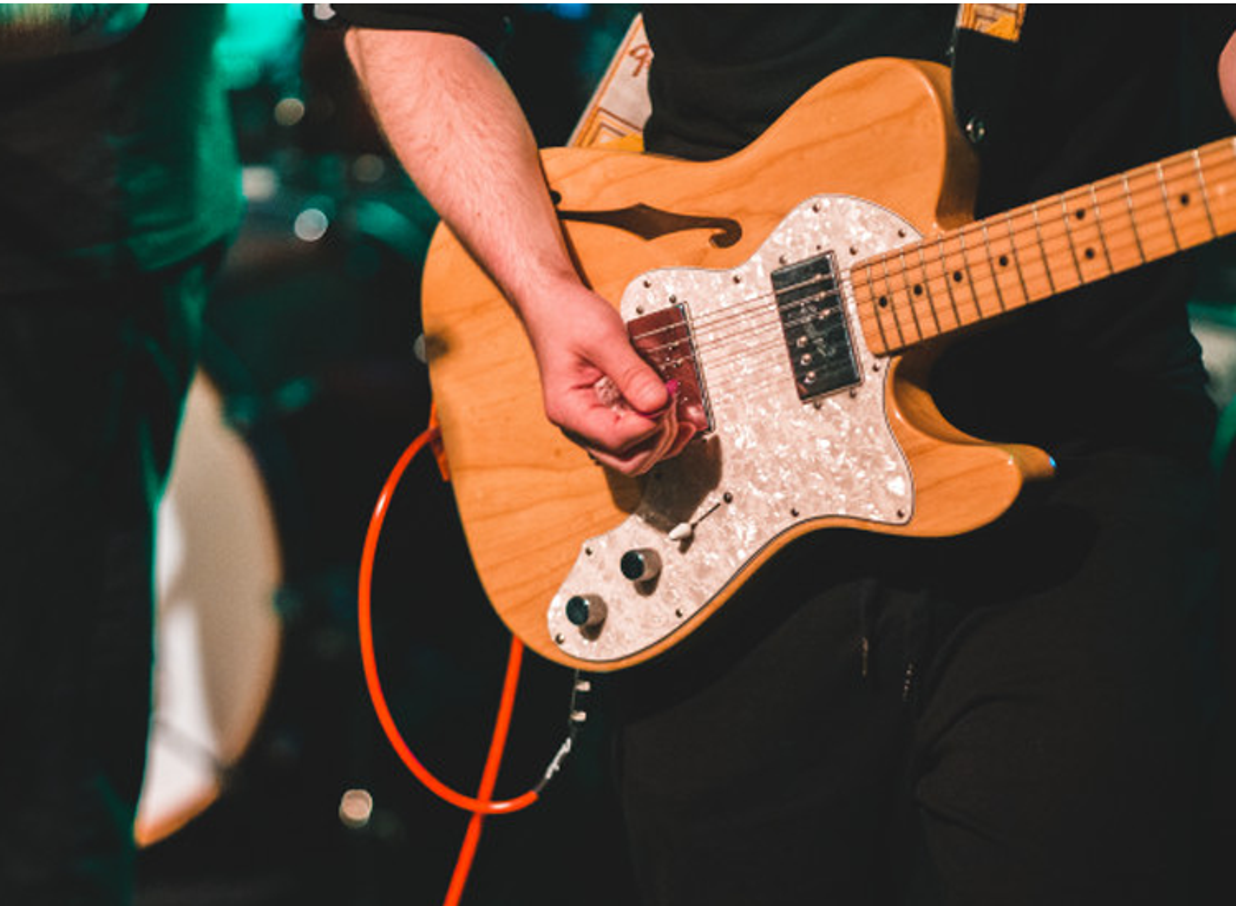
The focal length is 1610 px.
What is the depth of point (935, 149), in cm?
87.9
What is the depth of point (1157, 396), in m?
0.896
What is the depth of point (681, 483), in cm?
100.8
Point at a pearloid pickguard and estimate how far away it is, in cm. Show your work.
Location: (745, 440)
Edges: (620, 658), (870, 203)
Size in the image = √((870 - 620)² + (658 - 203)²) = 519 px
Physical size ≈ 31.3 cm
Depth = focal length · physical size / size in the image = 1610 · 31.3 / 519 = 97.1 cm
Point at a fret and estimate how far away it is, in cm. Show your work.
Location: (1085, 236)
Edges: (1073, 193), (1096, 279)
Size in the image = √((1096 - 1073)² + (279 - 193)²) = 89 px
Physical size ≈ 4.5 cm
Depth = focal length · physical size / size in the image = 1610 · 4.5 / 89 = 81.4 cm
